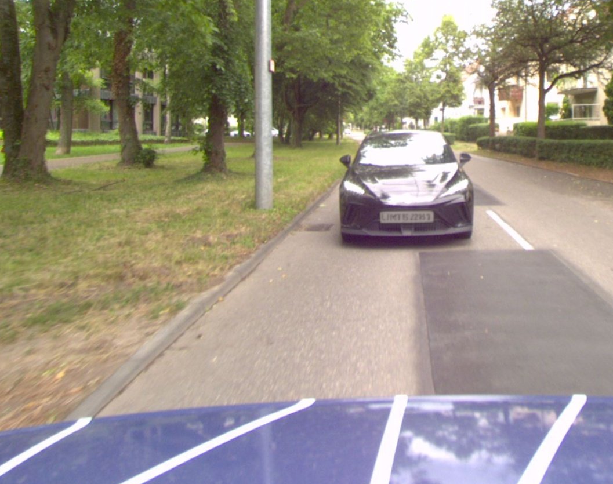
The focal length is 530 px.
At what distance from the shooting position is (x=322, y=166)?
2053 cm

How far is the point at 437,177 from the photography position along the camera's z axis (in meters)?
7.39

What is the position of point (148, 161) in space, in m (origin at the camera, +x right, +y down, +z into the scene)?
(-5.21, -2.88, 19.27)

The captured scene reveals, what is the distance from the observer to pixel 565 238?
755cm

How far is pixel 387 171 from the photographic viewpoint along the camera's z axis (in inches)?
343

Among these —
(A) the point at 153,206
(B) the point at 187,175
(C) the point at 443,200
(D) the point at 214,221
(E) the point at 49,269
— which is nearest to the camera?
(E) the point at 49,269

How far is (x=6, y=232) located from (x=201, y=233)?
322 cm

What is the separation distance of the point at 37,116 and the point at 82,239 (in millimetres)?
6299

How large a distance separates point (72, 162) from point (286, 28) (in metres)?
10.5

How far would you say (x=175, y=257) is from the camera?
21.5 ft

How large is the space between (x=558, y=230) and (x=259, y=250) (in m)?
4.67

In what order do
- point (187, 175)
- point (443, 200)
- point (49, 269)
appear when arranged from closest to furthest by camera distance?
1. point (49, 269)
2. point (443, 200)
3. point (187, 175)

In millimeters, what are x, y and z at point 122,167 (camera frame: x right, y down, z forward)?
(-6036, -2686, 19320)

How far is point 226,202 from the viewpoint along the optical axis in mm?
11351

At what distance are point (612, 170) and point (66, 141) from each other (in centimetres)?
2535

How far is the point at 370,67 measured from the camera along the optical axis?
37.9 metres

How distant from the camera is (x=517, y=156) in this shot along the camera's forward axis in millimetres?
24278

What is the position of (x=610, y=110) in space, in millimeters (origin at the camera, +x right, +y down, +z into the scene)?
(16175, -6691, 24917)

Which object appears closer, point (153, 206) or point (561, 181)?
point (153, 206)

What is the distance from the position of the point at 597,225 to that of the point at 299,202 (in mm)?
5516

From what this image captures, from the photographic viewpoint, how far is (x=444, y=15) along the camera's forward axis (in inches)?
1732

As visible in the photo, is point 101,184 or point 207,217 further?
point 101,184

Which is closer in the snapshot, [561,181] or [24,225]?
[24,225]
